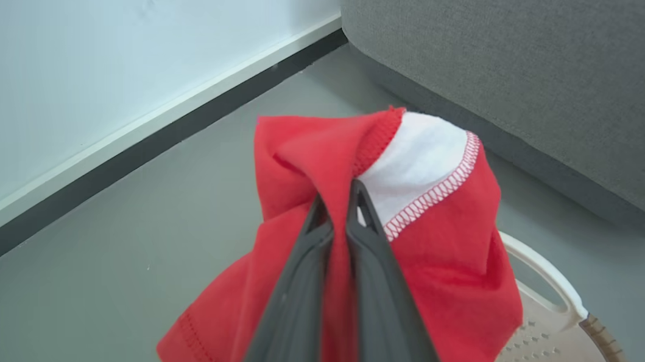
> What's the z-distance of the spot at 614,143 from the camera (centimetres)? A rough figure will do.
Close to 25 cm.
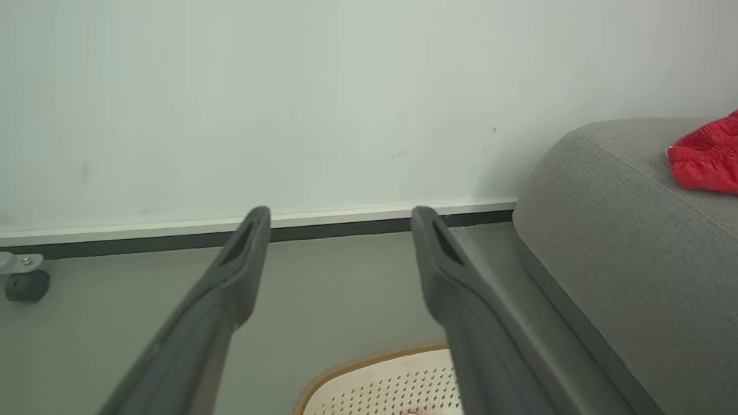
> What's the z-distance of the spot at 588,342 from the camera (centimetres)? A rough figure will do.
Close to 58 cm.
